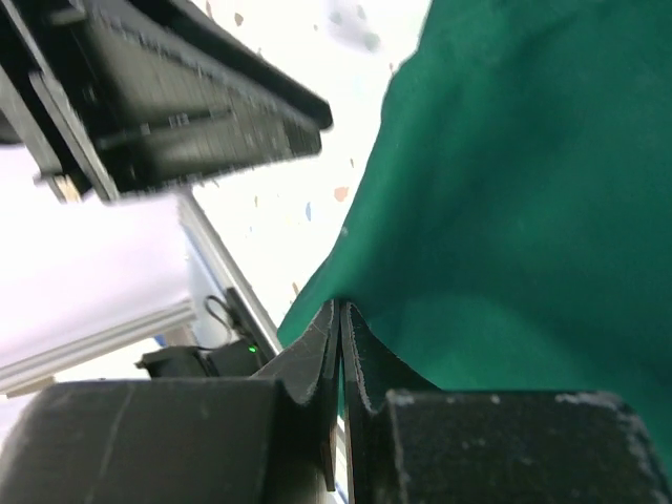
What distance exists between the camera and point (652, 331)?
0.118 meters

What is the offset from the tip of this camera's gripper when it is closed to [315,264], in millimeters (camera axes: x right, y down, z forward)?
(-23, -13, 202)

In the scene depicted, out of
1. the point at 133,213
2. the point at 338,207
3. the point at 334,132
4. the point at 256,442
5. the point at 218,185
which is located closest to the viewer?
the point at 256,442

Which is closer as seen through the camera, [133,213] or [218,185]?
[218,185]

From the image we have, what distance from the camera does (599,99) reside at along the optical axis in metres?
0.109

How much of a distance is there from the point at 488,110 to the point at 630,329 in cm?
7.7

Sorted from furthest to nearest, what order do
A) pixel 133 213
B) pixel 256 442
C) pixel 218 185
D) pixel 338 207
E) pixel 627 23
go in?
pixel 133 213 > pixel 218 185 > pixel 338 207 > pixel 627 23 > pixel 256 442

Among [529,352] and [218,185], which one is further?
[218,185]

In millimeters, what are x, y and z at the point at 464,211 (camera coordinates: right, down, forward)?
(41, -16, 140)

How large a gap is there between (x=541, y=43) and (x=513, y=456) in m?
0.114

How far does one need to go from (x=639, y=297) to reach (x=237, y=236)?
17.12 inches

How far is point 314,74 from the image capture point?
0.268m

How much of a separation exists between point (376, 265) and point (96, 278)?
0.676m

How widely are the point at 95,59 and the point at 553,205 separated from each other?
0.160m

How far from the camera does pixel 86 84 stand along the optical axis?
0.469 ft

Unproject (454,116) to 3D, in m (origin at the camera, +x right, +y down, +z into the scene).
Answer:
(0.033, -0.043, 0.125)

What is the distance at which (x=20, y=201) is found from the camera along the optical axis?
51.7 centimetres

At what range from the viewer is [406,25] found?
0.196 meters

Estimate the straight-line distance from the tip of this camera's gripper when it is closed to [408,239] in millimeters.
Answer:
35

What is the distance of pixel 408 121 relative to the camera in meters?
0.128

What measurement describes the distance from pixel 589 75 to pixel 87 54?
0.520ft

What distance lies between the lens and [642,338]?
12.0 centimetres

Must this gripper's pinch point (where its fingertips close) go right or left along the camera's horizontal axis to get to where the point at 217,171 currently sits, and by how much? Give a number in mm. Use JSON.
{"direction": "left", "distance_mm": 49}

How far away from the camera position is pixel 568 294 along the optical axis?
128mm

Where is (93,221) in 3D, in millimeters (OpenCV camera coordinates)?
(-367, -55, 600)

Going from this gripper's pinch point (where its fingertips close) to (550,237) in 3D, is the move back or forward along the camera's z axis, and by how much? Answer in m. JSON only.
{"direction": "back", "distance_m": 0.024}

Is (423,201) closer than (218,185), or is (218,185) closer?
(423,201)
